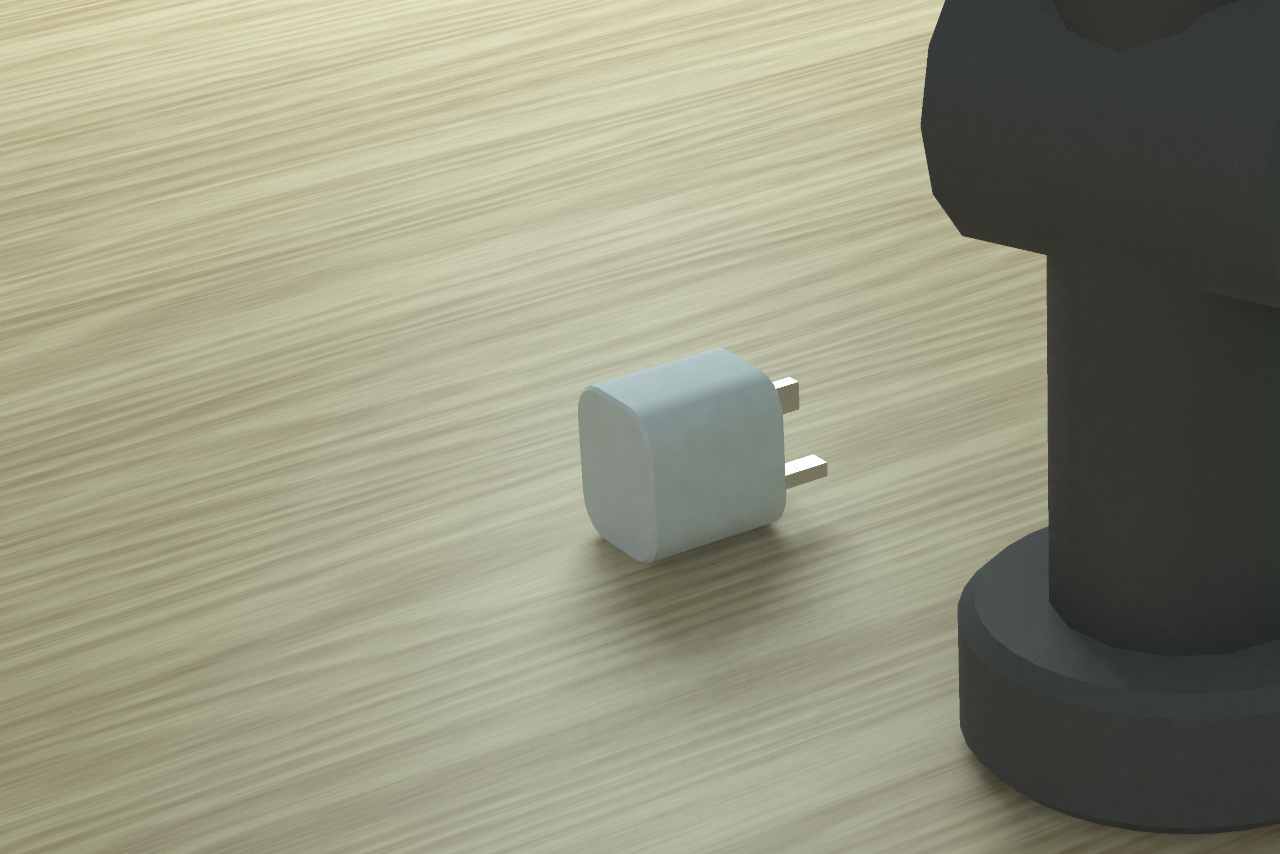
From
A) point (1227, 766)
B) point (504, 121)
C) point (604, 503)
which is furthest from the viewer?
point (504, 121)

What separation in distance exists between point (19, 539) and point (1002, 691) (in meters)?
0.296

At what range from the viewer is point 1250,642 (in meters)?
0.763

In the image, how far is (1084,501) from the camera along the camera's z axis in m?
0.759

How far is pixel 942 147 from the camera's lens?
29.02 inches

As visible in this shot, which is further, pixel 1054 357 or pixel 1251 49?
pixel 1054 357

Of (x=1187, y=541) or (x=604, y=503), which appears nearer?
(x=1187, y=541)

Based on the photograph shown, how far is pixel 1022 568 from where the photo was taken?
0.804 m

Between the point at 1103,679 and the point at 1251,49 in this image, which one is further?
the point at 1103,679

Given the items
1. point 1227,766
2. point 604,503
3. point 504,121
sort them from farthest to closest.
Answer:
point 504,121 > point 604,503 > point 1227,766

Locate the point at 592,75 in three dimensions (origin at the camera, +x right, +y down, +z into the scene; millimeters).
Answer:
(-17, -128, 1258)

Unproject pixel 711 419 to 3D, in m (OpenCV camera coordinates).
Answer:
(0.018, -0.002, 0.883)

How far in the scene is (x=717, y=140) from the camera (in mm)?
1187

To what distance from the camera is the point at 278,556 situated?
2.990 ft

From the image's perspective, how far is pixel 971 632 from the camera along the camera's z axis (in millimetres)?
782

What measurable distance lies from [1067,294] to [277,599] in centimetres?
24.6

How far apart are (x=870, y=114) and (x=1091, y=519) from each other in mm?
462

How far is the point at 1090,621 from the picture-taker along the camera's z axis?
770 mm

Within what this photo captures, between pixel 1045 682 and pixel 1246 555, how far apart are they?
0.169 ft

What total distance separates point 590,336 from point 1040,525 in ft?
0.609

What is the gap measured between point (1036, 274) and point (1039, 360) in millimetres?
66

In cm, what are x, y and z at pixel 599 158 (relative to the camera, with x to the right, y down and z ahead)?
(-1.4, -9.1, 117.7)

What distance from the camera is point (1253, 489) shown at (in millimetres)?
748
